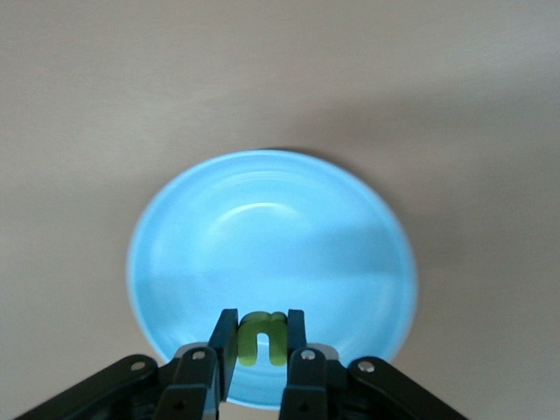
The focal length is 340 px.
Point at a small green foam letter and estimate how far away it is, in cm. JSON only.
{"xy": [255, 323], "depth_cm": 14.8}
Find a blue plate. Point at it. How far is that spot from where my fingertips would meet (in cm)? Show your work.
Where the fingertips would meet: at (261, 342), depth ~ 16.4 cm
Blue plate: at (269, 231), depth ~ 24.7 cm
Forward = object depth - fingertip depth = 24.7 - 16.4 = 8.3 cm
Right of the fingertips ~ 0.0 cm
Down from the fingertips ~ -4.9 cm
Total distance = sqrt(forward**2 + right**2 + down**2) = sqrt(8.3**2 + 0.0**2 + (-4.9)**2) = 9.6 cm
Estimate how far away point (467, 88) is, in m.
0.217
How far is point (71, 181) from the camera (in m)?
0.256
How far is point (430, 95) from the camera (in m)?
0.220
